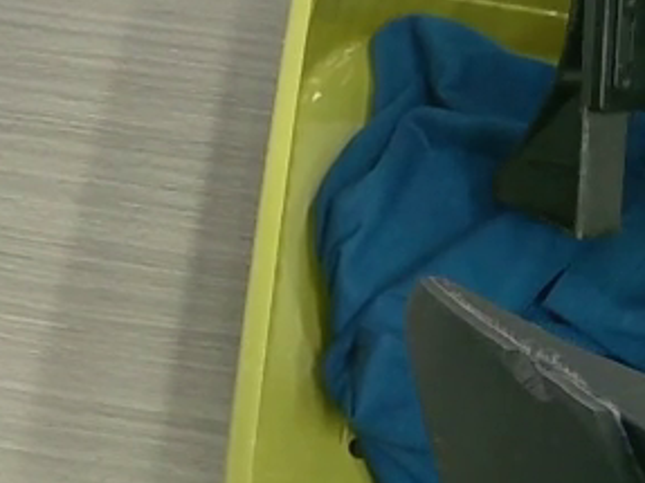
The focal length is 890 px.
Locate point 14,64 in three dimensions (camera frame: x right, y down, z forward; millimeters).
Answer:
(-186, -108, 510)

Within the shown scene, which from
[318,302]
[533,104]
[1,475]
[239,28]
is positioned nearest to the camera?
[1,475]

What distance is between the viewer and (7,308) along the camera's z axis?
44.9 cm

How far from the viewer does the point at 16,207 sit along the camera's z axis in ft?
1.549

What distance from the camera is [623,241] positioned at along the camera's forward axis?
458 mm

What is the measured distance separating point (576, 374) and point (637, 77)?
10.65 inches

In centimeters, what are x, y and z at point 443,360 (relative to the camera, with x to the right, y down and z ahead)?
(1.8, 1.8, 14.1)

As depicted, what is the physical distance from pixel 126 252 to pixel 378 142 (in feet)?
0.482

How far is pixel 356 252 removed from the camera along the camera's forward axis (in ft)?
1.420

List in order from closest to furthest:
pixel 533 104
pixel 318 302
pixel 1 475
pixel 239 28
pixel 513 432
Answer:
1. pixel 513 432
2. pixel 1 475
3. pixel 318 302
4. pixel 533 104
5. pixel 239 28

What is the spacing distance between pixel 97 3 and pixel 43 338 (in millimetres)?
222

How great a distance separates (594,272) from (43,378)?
273 millimetres

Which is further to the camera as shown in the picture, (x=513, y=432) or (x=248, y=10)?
(x=248, y=10)

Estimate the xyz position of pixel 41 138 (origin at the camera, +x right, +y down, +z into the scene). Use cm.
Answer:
(-16.3, -6.0, 49.2)

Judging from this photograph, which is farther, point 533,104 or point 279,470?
point 533,104

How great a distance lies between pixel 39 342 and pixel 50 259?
47 millimetres

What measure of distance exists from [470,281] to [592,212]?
7.3cm

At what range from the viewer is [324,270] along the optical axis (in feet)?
1.464

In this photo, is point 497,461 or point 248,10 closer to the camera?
point 497,461

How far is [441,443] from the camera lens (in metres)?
0.143

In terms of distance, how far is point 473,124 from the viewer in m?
0.475

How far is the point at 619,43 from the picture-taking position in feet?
1.128

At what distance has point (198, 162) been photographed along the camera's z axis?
50.4cm
